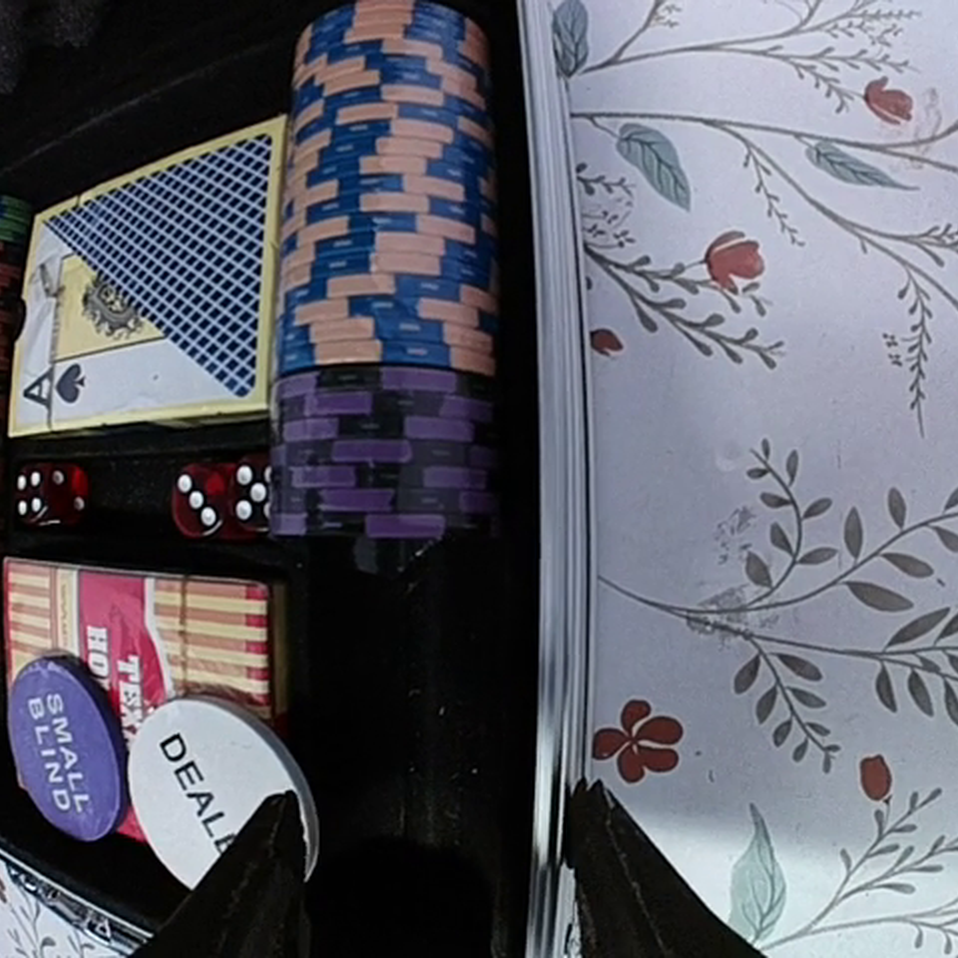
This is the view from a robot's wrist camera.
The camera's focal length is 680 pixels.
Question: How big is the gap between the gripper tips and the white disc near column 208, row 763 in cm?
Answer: 5.2 cm

